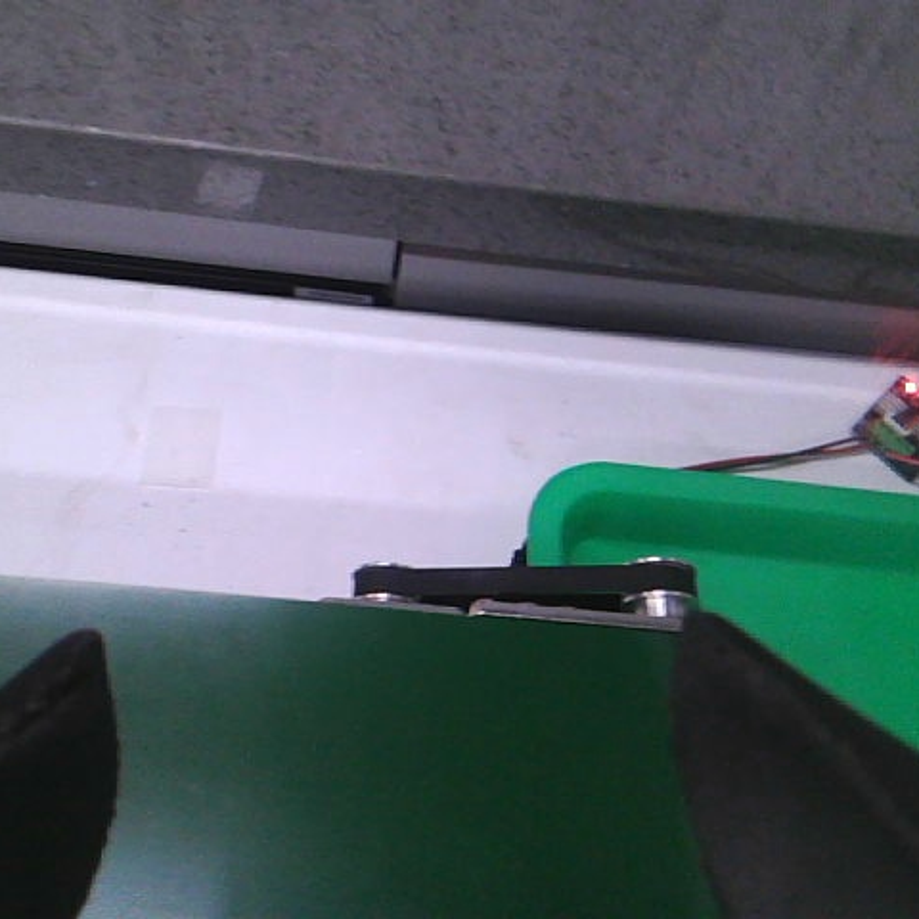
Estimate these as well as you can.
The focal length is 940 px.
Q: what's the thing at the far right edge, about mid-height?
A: It's a small circuit board with a red light on and wires attached.
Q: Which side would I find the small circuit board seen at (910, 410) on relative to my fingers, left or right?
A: right
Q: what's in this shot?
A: A wrist or gripper camera view with two dark fingers over a dark green surface, a black belt on metal rollers at its edge, a bright green tray, a small lit electronics board with wires, and a white ledge below a grey speckled surface.
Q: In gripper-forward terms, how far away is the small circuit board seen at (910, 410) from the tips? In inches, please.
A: 13.0 in
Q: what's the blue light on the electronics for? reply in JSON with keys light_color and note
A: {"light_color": "red", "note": "The light is red, not blue, and the photo doesn't show what it's for."}
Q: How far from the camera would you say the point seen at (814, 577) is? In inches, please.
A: 16.1 in
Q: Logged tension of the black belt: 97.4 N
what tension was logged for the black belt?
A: 97.4 N
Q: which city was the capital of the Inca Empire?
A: Cusco was the capital of the Inca Empire.
